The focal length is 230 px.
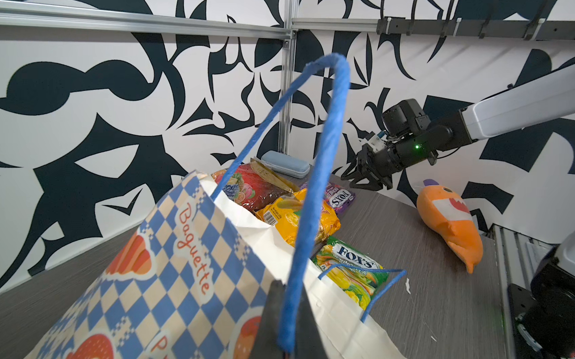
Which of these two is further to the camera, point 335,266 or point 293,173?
point 293,173

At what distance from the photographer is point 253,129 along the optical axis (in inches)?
32.50

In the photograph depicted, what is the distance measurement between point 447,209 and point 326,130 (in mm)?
615

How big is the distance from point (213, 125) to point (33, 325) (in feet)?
1.680

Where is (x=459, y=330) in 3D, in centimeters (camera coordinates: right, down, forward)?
(29.3, 23.9, 40.7)

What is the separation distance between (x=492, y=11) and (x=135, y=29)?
2.388 ft

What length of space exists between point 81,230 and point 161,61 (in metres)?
0.385

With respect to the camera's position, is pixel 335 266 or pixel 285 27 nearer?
pixel 335 266

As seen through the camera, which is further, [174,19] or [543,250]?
[543,250]

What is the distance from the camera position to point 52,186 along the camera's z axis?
428mm

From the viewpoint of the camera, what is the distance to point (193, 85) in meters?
0.583

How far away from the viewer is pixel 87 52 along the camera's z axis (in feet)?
1.306

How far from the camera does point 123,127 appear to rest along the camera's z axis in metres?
0.488

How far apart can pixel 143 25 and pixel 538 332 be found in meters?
0.854

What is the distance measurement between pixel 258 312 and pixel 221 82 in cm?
65.8

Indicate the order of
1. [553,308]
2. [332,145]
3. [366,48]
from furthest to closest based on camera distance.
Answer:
[366,48], [553,308], [332,145]

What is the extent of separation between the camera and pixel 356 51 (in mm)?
682

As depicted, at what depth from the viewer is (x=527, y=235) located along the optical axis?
2.004 feet

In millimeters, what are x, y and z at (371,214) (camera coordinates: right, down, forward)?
(236, 90, 645)

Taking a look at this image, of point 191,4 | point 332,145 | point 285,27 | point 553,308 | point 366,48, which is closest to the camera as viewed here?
point 332,145

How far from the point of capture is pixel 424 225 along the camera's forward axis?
2.036 ft

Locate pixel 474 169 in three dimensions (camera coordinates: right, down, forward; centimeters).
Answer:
(50.7, -2.6, 62.1)

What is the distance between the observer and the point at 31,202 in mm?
411
